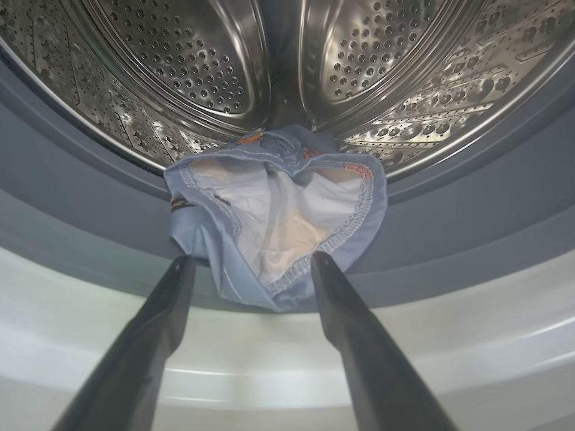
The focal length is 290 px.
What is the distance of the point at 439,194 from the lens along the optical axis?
0.154m

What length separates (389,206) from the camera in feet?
0.533

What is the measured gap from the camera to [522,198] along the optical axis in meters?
0.127

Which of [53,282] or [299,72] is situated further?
[299,72]

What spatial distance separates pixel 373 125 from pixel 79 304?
37.5 centimetres

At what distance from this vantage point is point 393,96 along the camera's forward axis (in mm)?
397

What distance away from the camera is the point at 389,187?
0.174m

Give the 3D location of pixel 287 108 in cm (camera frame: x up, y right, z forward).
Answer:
(14.5, -0.1, 39.8)

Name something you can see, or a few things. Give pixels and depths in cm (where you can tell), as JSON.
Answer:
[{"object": "light blue garment", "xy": [273, 221]}, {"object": "grey gasket", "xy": [28, 180], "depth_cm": 9.7}]

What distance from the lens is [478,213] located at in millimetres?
134

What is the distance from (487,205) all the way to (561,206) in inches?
0.97

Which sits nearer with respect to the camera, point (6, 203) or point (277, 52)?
point (6, 203)

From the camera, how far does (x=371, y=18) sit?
0.334 m

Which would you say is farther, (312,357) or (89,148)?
(312,357)

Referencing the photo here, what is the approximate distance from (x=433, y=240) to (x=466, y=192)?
0.032 metres

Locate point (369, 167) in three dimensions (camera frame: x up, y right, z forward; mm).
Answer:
(28, 48, 181)

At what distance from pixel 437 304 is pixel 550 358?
0.076m

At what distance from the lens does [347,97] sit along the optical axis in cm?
39.6
